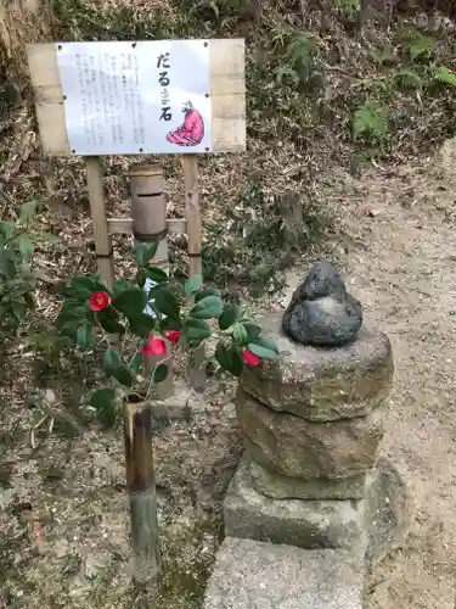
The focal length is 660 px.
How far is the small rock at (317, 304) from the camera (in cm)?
243.8
